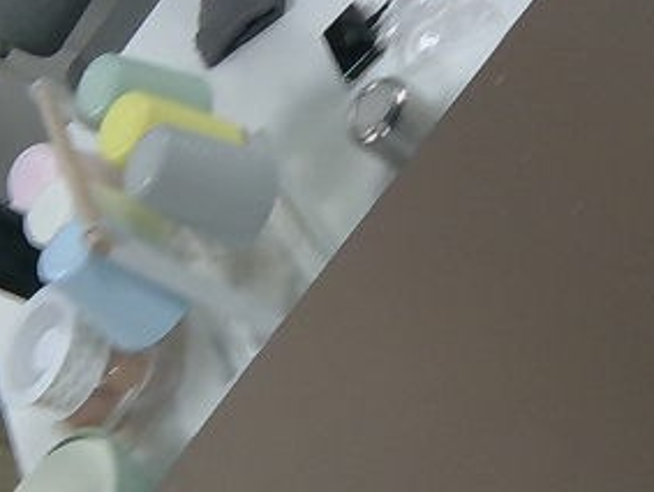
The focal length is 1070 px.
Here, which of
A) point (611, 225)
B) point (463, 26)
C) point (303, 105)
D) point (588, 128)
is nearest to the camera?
point (611, 225)

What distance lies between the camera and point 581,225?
0.494m

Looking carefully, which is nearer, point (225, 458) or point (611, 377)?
point (611, 377)

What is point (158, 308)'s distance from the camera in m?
0.801

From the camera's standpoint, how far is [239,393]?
59.1 centimetres

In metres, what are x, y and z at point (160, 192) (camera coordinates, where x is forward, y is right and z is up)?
(0.752, -0.114, 0.037)

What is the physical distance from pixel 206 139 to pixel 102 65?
0.658ft

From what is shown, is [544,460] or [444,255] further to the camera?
[444,255]

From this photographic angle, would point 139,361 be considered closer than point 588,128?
No

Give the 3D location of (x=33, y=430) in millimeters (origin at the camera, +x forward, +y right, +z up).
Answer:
(912, -239, -151)

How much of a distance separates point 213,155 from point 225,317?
144mm

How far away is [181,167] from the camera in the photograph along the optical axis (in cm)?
75.0

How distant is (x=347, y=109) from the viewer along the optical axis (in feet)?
2.901

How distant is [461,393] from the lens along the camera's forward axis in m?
0.489

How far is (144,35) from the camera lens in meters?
1.285

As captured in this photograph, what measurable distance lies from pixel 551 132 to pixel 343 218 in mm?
296

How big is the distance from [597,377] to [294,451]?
0.167 metres

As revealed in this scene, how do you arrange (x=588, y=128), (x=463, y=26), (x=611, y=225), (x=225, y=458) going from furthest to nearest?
(x=463, y=26)
(x=225, y=458)
(x=588, y=128)
(x=611, y=225)

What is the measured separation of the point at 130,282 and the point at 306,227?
0.140 metres

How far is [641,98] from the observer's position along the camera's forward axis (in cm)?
51.3

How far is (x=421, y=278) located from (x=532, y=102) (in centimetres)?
11.2

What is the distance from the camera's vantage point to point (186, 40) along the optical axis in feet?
3.941

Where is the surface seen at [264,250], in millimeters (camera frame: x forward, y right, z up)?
(859, -49, -3)
